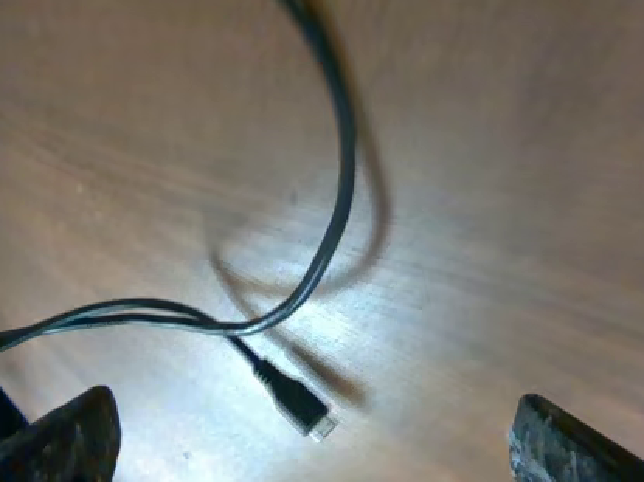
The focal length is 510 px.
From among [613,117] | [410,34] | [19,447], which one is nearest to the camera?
[19,447]

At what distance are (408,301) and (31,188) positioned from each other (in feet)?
1.10

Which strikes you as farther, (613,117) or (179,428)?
(179,428)

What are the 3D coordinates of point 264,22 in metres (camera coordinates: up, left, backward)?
(0.080, 0.021, -0.183)

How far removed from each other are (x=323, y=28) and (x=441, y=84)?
48 millimetres

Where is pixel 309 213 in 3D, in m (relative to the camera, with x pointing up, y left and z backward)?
(0.011, 0.005, -0.196)

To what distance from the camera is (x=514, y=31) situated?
12.9 cm

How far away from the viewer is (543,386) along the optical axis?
0.15 m

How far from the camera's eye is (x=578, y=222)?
0.13 metres

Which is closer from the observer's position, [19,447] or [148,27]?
[19,447]

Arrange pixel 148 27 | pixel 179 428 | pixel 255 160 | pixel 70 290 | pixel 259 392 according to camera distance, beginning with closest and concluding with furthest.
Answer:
pixel 255 160, pixel 148 27, pixel 259 392, pixel 179 428, pixel 70 290

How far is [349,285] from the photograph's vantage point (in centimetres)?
19.3

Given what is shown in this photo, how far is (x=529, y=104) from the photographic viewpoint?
131 millimetres

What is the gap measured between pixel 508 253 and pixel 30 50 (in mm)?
324

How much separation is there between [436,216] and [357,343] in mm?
66

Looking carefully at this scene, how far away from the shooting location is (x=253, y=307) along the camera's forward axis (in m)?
0.24

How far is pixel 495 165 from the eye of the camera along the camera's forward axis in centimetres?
14.2

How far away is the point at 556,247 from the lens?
13.7 centimetres

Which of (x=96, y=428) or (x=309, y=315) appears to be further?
(x=309, y=315)

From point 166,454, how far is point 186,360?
11.1 centimetres

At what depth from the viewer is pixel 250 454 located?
0.921 ft

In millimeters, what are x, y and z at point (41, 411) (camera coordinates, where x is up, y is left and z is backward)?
(-199, 327, -581)

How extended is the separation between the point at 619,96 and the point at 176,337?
258 millimetres
